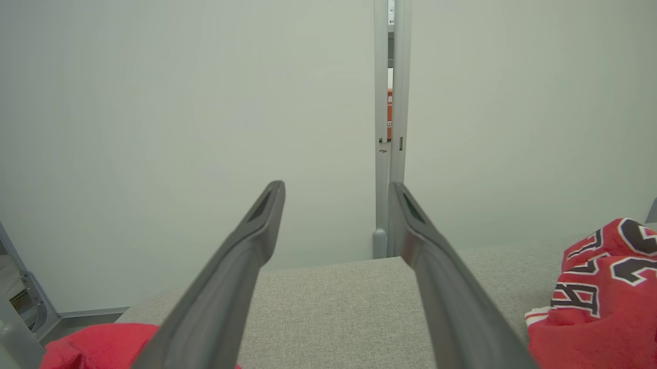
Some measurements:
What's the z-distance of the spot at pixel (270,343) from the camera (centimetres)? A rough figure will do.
About 27 cm

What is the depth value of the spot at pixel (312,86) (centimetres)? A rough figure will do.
About 56 cm

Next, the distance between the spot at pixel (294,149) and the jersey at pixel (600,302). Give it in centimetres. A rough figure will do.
About 54 cm

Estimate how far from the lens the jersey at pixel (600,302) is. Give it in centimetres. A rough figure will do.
About 19 cm

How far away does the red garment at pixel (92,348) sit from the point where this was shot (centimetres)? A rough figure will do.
About 17 cm

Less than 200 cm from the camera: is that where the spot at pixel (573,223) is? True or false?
True

